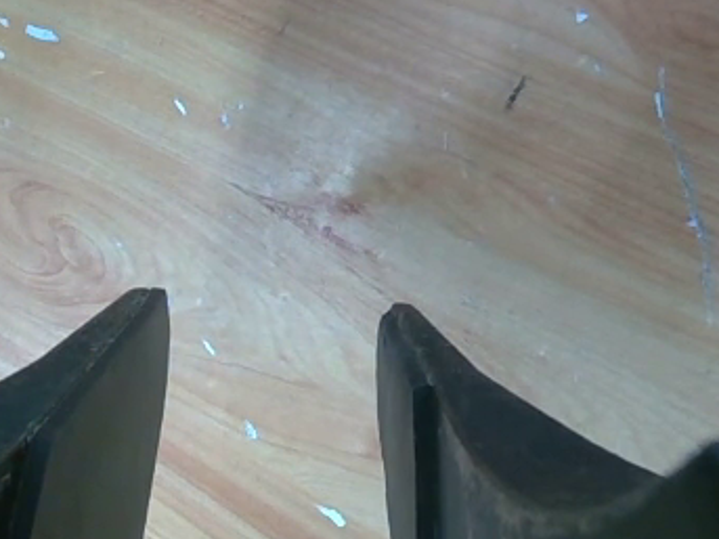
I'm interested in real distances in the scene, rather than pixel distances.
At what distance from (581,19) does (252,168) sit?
7.1cm

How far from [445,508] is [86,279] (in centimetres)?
15.3

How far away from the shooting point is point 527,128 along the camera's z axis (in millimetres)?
161

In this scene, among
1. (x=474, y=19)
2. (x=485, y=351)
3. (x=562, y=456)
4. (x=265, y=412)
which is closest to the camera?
(x=562, y=456)

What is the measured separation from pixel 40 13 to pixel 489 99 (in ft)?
0.332

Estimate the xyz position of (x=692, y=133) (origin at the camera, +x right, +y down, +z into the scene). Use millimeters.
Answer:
(55, -23, 151)

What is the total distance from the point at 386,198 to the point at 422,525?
93 mm

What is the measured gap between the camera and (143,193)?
19.6 cm

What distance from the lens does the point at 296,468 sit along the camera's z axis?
205 millimetres

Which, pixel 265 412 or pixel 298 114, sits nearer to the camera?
pixel 298 114

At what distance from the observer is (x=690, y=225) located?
15.6cm

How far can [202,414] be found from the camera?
0.690 feet

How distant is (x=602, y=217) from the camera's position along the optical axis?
0.161 meters

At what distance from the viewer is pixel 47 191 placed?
0.677 feet

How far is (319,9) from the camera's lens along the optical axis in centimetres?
16.7

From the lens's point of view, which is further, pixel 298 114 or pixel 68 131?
pixel 68 131

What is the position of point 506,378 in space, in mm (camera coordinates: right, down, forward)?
(28, 21, 179)

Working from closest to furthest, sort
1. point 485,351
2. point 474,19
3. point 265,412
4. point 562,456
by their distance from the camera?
point 562,456
point 474,19
point 485,351
point 265,412

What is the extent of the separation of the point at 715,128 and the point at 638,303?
34 mm

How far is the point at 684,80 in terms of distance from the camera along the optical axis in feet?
0.488

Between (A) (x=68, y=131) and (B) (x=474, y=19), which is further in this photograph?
(A) (x=68, y=131)

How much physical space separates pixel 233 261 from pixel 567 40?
0.272ft

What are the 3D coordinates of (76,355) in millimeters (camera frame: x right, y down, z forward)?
(-37, 11, 116)
